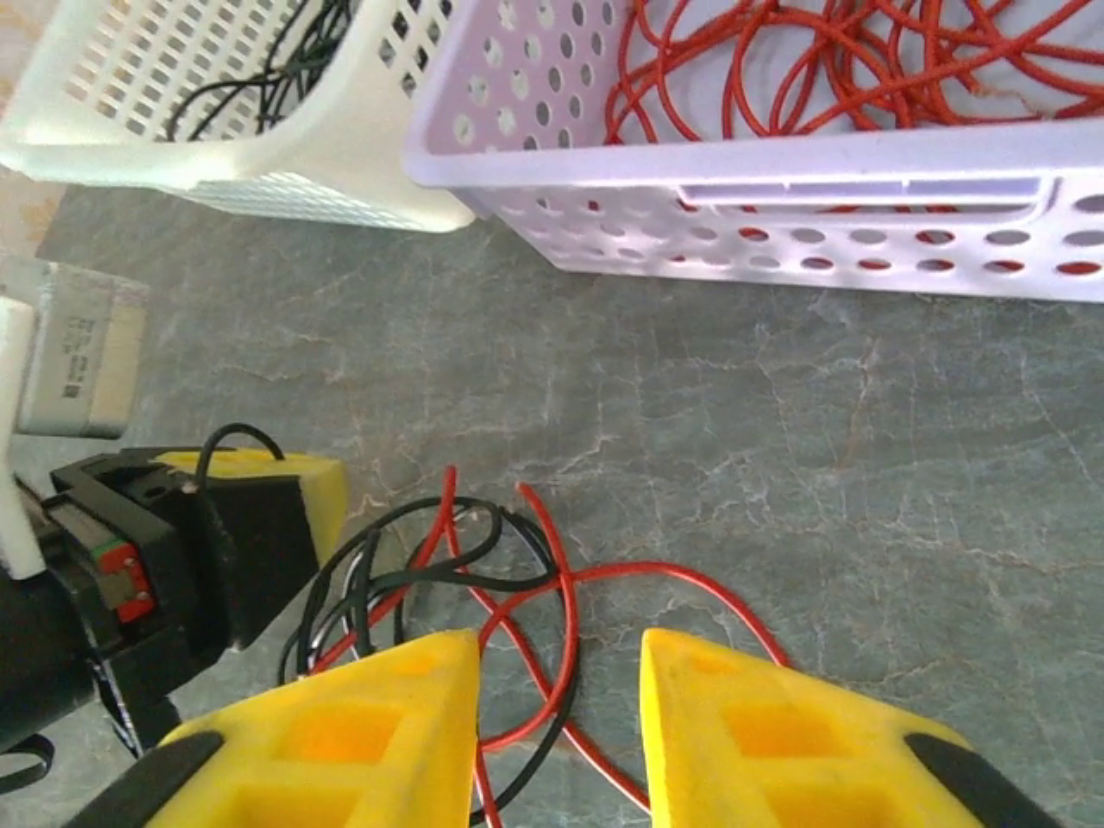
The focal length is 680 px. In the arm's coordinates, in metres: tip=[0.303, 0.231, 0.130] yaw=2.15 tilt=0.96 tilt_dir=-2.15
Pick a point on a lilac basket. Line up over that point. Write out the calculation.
Lilac basket: at (508, 130)
Where the gripper would land: (764, 675)
Error right in the image ≈ -0.050 m
Error up in the image ≈ 0.169 m
Image right, in the arm's axes = (cos(yaw), sin(yaw)) = (cos(2.15), sin(2.15)) = (-0.547, 0.837)
Image up, in the arm's axes = (-sin(yaw), cos(yaw)) = (-0.837, -0.547)
Move = error right · image right + error up · image up = -0.050 · (-0.547, 0.837) + 0.169 · (-0.837, -0.547) = (-0.114, -0.134) m
New position = tip + move = (0.303, 0.231) + (-0.114, -0.134) = (0.189, 0.097) m
Length of the move = √((-0.114)² + (-0.134)²) = 0.176 m
Lined up before moving (within 0.02 m)? 0.176 ≥ 0.02, so no
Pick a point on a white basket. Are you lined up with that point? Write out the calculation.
White basket: at (109, 73)
Where the gripper would land: (764, 675)
Error right in the image ≈ -0.275 m
Error up in the image ≈ 0.290 m
Image right, in the arm's axes = (cos(yaw), sin(yaw)) = (cos(2.15), sin(2.15)) = (-0.547, 0.837)
Image up, in the arm's axes = (-sin(yaw), cos(yaw)) = (-0.837, -0.547)
Move = error right · image right + error up · image up = -0.275 · (-0.547, 0.837) + 0.290 · (-0.837, -0.547) = (-0.092, -0.389) m
New position = tip + move = (0.303, 0.231) + (-0.092, -0.389) = (0.211, -0.158) m
Length of the move = √((-0.092)² + (-0.389)²) = 0.400 m
Lined up (within 0.02 m)? 0.400 ≥ 0.02, so no
